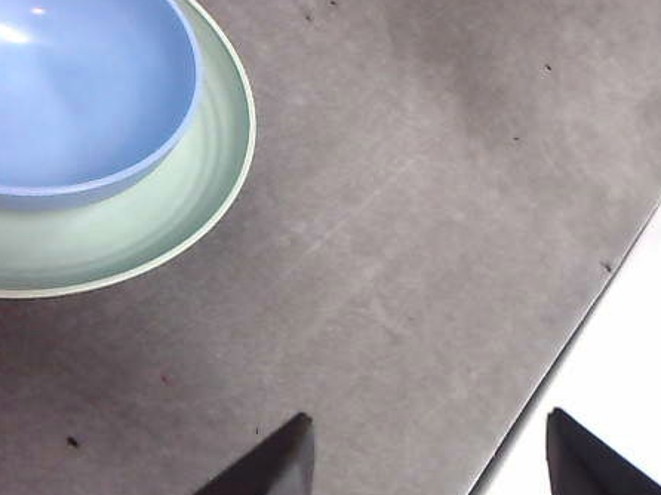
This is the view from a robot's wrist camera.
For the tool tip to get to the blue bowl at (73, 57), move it 17 cm to the left, 5 cm up and 23 cm forward.
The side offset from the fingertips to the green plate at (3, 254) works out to 18 cm to the left.
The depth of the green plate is 28 cm.
